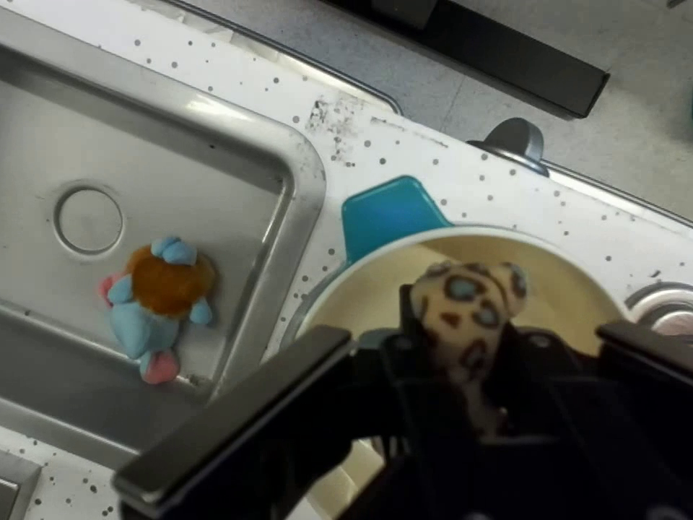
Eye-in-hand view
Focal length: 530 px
> Which is further off, the blue-and-brown toy near x=170, y=284 or the spotted brown toy near x=466, y=311?
The blue-and-brown toy
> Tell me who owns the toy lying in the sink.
Can't tell from the photo.
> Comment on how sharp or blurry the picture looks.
The picture is somewhat soft and grainy, with a little blur.
> So how far away from us is the point at x=264, y=458 in this picture? Measure in millimetres. No need to be exact.
92 mm
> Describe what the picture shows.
A dark gripper is over a pale yellow pan-like container with a spotted plush toy near its jaws, beside a metal sink holding a blue and brown plush toy on a speckled white counter.
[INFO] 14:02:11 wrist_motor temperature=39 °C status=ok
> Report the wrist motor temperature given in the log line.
The wrist motor temperature is 39 °C.
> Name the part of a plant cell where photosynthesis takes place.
The chloroplast
